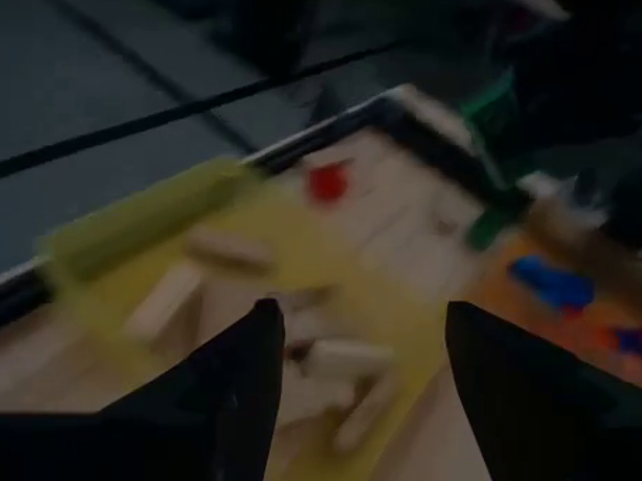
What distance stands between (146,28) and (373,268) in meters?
2.49

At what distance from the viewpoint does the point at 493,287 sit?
1.605 ft

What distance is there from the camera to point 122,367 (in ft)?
1.05

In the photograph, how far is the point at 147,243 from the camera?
1.286 feet

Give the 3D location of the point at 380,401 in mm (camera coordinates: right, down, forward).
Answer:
(44, 120, 338)

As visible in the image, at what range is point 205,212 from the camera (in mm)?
431

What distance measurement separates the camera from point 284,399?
0.30 m

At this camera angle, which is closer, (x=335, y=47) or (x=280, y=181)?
(x=280, y=181)

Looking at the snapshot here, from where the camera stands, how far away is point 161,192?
369 mm

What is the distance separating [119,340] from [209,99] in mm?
1969

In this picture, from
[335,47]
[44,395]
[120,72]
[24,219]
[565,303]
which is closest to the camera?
[44,395]

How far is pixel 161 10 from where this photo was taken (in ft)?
8.47

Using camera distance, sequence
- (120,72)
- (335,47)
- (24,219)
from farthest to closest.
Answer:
(335,47) → (120,72) → (24,219)

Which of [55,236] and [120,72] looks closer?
[55,236]

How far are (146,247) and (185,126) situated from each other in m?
1.66

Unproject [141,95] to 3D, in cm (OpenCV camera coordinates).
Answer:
(-77.0, -62.5, 197.6)

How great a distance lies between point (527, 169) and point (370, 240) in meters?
0.22

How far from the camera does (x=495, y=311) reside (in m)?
0.46

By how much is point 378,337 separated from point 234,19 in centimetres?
237.1

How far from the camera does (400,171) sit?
61.2 centimetres

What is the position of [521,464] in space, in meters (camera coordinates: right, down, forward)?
(0.033, 0.037, 0.074)

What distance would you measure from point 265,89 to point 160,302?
2.17 metres
